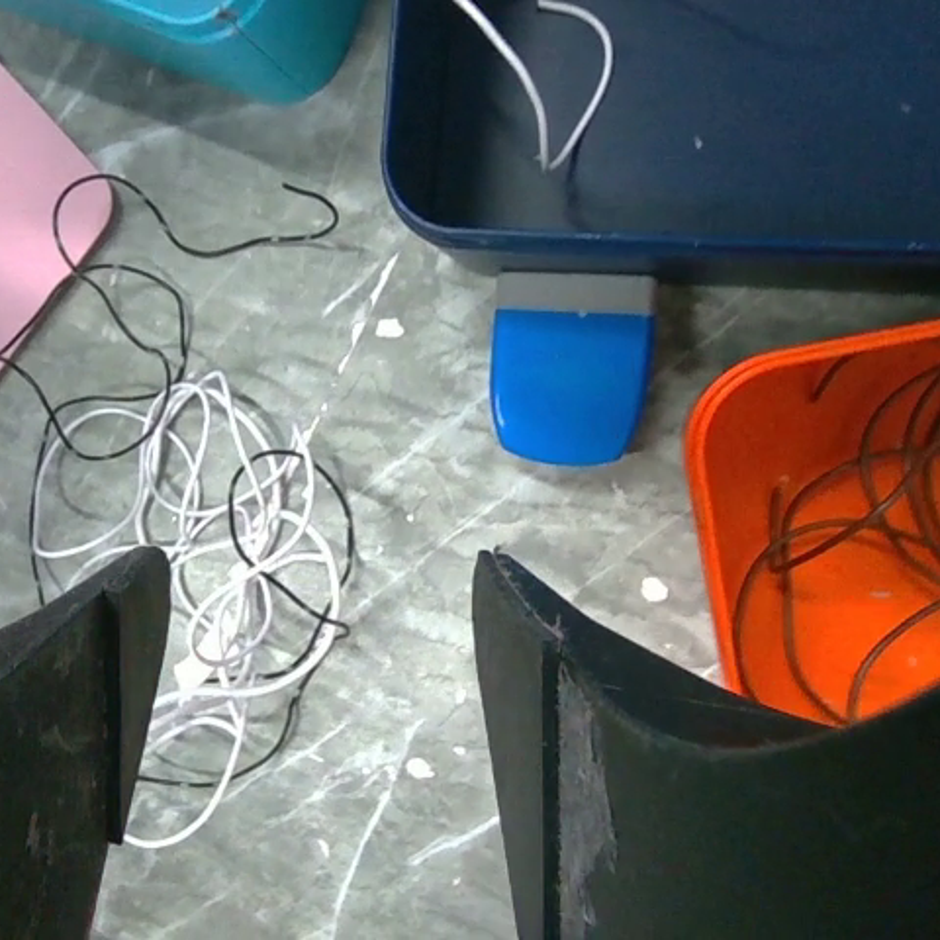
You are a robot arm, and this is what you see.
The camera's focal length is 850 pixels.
Operator: Name the object, the orange tray at pixel x=772, y=431 or the navy tray at pixel x=876, y=132, that is farther from the gripper's fingertips.
(a) the orange tray
(b) the navy tray
Robot: b
Operator: Is the blue eraser located left or right of the gripper in the camera view?
(a) right
(b) left
Robot: a
